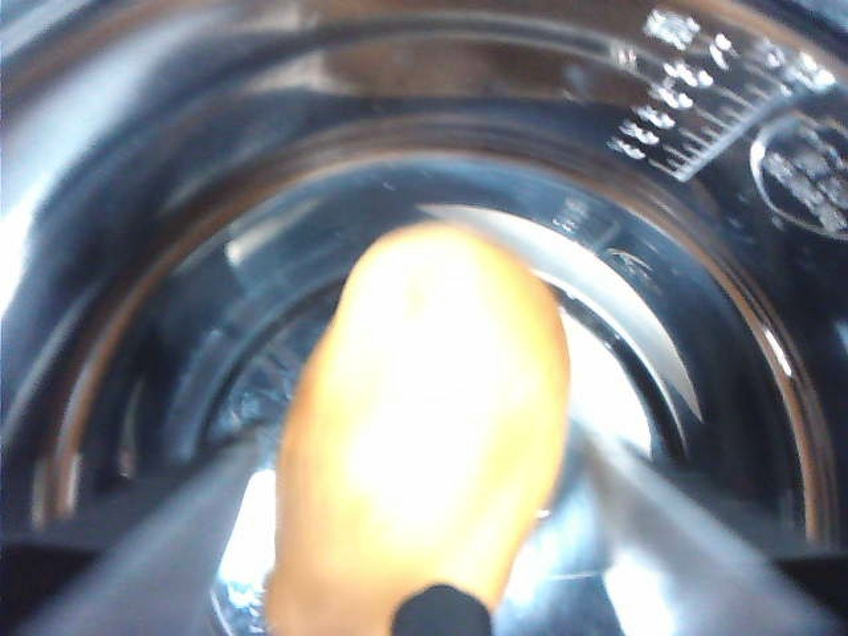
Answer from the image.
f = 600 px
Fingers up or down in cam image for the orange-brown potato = Up
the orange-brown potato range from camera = 11.3 centimeters
